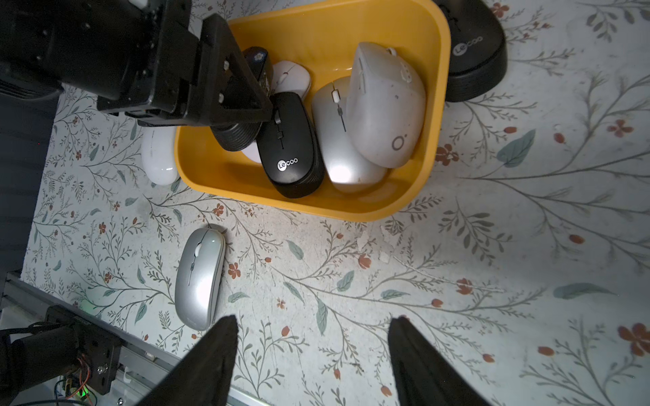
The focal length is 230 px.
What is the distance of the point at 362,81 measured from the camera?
0.18 meters

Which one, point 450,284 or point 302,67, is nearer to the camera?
point 450,284

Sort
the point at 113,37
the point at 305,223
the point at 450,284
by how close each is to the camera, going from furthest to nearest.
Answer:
the point at 305,223 > the point at 450,284 > the point at 113,37

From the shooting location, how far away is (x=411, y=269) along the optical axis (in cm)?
20.7

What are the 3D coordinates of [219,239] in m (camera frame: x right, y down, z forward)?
(-0.115, 0.045, 0.274)

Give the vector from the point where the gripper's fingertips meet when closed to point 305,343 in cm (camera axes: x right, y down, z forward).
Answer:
(-1.1, 8.8, 13.9)

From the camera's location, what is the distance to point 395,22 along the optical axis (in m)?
0.18

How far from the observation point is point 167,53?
0.418 ft

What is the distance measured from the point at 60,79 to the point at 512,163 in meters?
0.30

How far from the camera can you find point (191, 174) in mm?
237

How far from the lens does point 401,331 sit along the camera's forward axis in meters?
0.08

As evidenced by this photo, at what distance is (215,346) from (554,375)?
23.6 cm

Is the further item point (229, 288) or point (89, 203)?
point (89, 203)

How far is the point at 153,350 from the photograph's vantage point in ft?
1.02

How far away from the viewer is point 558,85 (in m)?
0.18

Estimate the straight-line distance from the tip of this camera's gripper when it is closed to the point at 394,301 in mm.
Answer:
139

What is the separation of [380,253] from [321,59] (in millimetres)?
192

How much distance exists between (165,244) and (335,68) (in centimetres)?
31.5

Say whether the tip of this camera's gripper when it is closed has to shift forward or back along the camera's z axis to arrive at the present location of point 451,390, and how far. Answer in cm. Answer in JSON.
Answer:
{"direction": "back", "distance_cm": 3.8}

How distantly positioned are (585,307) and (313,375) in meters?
0.23

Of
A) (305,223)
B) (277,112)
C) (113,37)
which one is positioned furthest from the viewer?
(305,223)

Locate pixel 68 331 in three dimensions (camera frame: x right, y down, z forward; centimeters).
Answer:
(-37.6, 18.9, 34.7)

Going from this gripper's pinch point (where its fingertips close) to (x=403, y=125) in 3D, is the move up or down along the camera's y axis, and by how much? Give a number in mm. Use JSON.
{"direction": "up", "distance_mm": 103}

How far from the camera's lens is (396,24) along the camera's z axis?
179 millimetres

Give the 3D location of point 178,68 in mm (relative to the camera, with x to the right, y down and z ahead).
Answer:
(-80, -71, 133)

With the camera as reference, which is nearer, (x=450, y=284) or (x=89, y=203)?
(x=450, y=284)

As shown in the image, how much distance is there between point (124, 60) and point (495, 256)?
0.28 m
